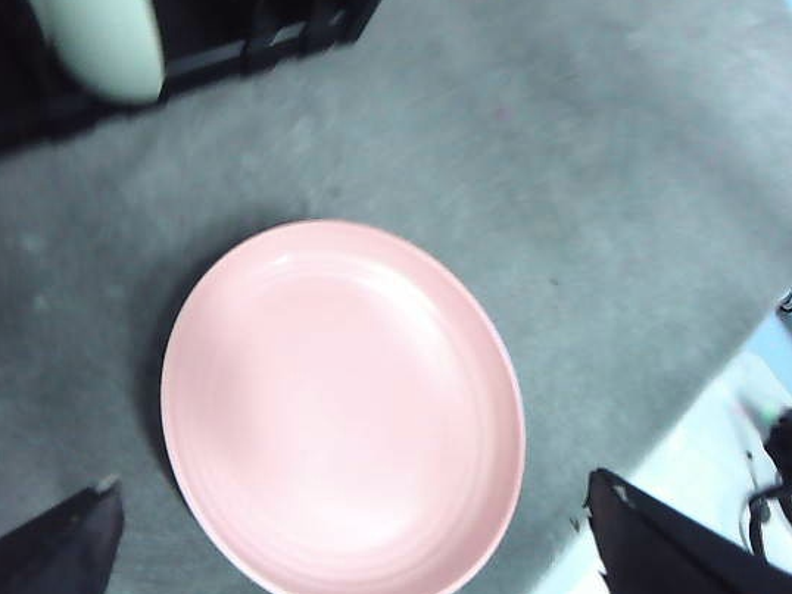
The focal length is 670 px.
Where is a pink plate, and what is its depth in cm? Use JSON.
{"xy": [340, 405], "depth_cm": 36.2}
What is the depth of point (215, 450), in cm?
32.4
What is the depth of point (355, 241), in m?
0.377
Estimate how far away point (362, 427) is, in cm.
36.3
